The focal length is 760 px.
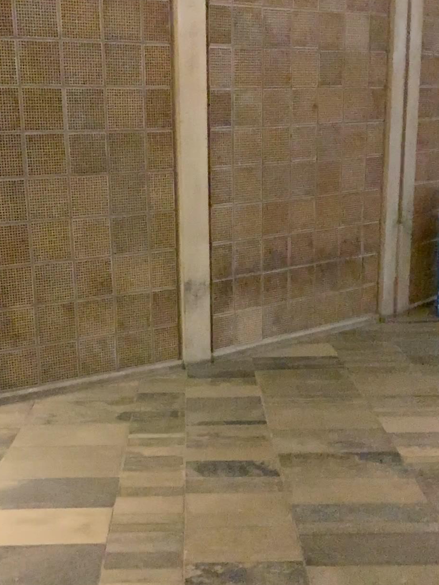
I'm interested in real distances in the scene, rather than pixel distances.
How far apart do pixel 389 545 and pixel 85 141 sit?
2800mm

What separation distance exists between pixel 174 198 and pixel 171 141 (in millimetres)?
361

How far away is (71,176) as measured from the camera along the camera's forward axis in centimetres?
446

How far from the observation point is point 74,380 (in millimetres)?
4730

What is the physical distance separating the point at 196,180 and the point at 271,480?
6.96 feet

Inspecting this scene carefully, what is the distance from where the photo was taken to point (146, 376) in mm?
4855

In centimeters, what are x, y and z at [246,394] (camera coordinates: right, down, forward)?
(16, 61, 457)

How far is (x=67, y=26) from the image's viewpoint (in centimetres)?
427

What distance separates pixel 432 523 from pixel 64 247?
102 inches

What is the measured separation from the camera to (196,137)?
189 inches

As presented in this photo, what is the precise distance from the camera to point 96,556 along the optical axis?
115 inches

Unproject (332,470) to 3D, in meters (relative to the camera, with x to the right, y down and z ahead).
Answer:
(0.53, 0.84, 3.60)

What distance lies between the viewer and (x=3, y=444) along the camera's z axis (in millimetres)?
3892

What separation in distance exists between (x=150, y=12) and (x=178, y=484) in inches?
109

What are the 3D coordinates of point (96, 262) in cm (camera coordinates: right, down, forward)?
(-76, -19, 465)

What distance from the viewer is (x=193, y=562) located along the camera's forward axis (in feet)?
9.40

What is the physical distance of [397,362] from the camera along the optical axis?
16.5ft
